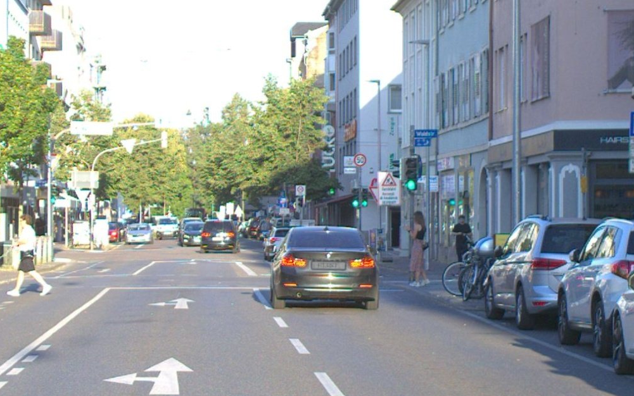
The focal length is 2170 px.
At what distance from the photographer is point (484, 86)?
245 ft

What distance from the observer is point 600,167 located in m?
55.9

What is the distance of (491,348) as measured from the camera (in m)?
26.3

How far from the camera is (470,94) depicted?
262 ft

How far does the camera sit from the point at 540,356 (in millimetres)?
25090

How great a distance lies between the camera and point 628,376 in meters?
21.9

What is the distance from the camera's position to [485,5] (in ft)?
247

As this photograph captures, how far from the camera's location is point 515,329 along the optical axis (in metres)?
31.0

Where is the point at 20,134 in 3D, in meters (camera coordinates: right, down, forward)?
(-9.93, -2.12, 72.53)

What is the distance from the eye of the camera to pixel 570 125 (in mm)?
56492
